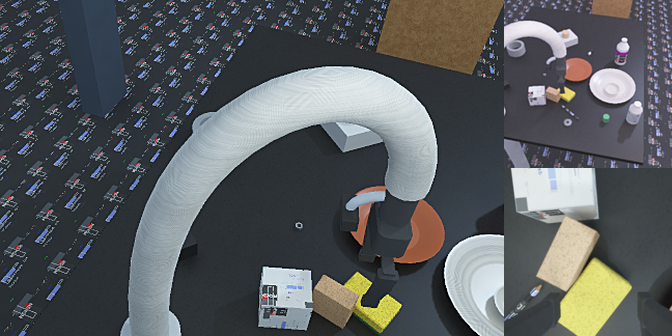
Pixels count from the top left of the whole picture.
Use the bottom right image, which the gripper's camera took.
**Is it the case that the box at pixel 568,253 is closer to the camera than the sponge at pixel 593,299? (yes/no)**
Yes.

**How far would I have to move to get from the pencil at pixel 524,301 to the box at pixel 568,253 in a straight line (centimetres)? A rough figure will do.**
About 12 cm.

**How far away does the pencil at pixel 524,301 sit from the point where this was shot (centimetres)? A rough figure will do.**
About 20 cm.

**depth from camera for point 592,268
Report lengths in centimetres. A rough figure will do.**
About 17 cm.

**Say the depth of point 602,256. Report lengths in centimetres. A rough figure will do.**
About 19 cm.

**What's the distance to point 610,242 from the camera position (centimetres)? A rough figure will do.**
About 19 cm.

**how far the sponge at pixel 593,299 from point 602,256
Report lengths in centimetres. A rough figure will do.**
About 6 cm.

